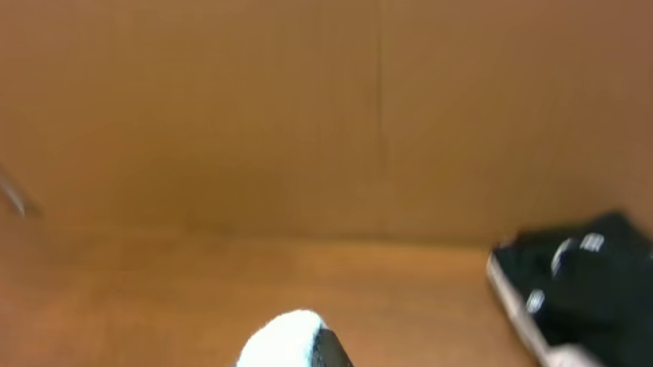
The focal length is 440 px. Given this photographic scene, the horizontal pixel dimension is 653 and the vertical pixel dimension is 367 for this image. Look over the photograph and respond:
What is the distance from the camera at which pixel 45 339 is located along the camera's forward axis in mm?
745

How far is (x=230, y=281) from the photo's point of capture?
81.3 centimetres

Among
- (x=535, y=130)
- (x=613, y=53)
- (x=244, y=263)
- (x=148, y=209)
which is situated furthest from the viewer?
(x=148, y=209)

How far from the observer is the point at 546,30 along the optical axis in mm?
565

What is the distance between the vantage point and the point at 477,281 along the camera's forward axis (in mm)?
752

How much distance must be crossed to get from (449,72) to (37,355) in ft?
2.647

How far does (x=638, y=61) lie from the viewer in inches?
22.53

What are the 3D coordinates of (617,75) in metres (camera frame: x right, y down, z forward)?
(0.376, -0.140, 0.587)

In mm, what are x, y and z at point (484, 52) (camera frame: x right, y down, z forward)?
(208, -174, 594)

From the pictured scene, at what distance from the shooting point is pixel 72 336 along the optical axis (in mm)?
744

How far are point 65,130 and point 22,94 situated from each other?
95 mm

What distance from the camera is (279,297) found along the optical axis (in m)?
0.770

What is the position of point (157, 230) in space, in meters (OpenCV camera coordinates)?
(-0.377, 0.106, 0.961)

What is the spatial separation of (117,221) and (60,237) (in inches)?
5.88

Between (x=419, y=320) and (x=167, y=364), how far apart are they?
406mm

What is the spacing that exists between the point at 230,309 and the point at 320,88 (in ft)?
1.334

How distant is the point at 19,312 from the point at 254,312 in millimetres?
468

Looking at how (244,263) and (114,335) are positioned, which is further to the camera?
(244,263)

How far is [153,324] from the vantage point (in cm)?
74.8

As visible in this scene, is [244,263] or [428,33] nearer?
[428,33]

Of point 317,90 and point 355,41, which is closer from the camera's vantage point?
point 355,41

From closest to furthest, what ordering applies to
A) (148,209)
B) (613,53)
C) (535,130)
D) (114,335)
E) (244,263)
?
(613,53)
(535,130)
(114,335)
(244,263)
(148,209)

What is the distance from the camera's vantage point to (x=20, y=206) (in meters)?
1.023
